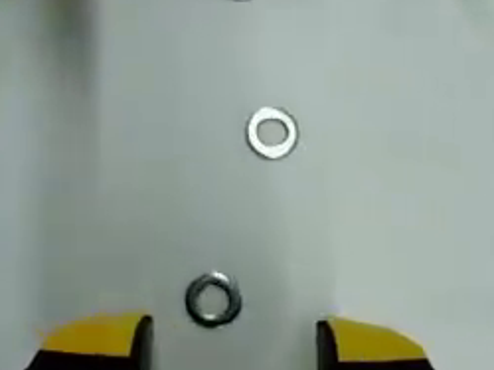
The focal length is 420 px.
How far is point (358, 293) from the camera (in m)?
0.135
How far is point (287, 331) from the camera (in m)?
0.132
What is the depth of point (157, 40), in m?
0.165
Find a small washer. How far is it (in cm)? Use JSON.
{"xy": [212, 279], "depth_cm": 13.8}
